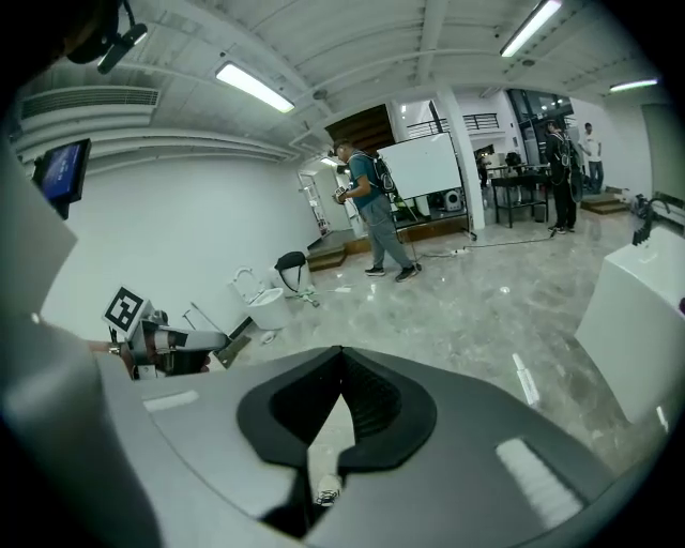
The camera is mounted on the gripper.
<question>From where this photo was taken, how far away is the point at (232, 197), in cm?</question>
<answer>It's about 213.2 cm away.</answer>
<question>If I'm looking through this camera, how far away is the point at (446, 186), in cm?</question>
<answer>It's roughly 208.1 cm from the lens.</answer>
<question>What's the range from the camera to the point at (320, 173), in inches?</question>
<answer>About 176.6 in from the camera.</answer>
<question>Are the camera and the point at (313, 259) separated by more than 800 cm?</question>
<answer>No.</answer>
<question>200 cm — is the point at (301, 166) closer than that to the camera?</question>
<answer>No.</answer>
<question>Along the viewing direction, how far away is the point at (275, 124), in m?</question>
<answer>2.128 m or so.</answer>
